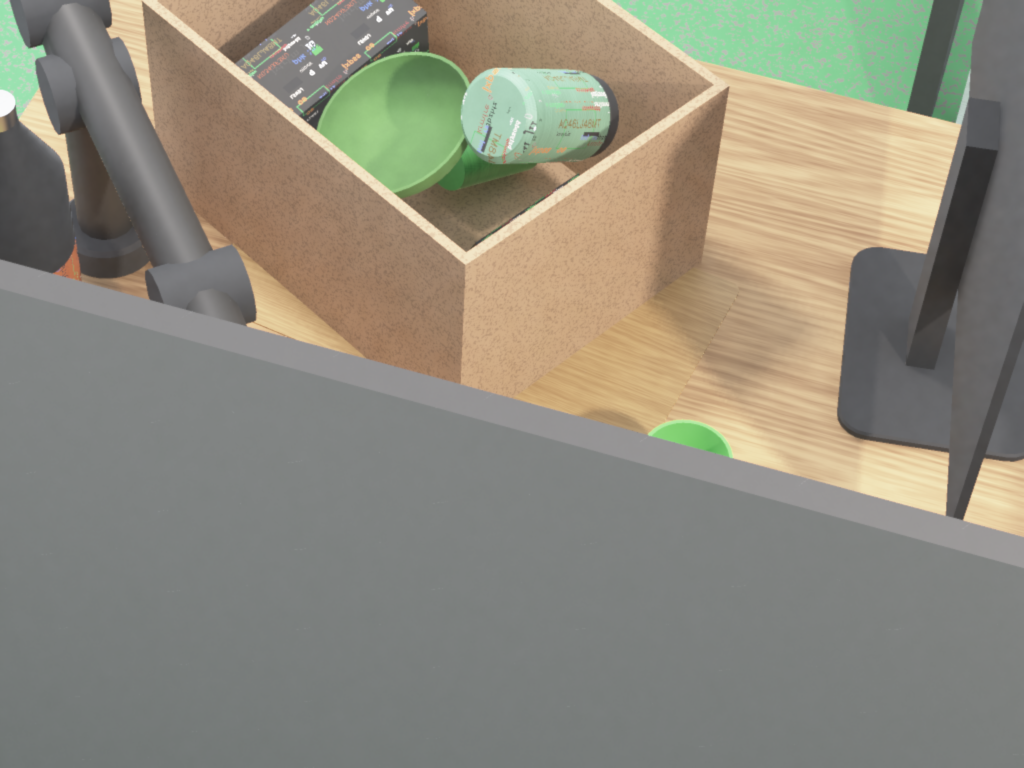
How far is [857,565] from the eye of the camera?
4.146 ft

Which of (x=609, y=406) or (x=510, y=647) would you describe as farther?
(x=609, y=406)

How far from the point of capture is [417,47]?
2.075 meters

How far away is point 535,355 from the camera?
77.81 inches

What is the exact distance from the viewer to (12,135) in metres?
1.767

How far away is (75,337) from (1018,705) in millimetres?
573

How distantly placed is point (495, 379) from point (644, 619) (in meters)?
0.608

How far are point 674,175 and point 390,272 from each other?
0.258 m

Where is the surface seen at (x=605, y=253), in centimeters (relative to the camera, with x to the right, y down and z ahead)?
(7.8, -10.9, 195.5)

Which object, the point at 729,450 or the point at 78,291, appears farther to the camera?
the point at 729,450

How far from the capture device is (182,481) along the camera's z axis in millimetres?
1404

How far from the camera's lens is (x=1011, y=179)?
1.721 m

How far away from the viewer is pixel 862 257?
6.901 ft

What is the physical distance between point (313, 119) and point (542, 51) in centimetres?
22.4

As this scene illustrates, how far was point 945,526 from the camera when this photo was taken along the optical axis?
4.058 feet

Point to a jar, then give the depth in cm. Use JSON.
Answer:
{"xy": [538, 115], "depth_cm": 186.1}

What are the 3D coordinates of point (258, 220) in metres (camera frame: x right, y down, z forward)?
(-0.220, -0.142, 2.028)

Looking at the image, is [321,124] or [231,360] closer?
[231,360]
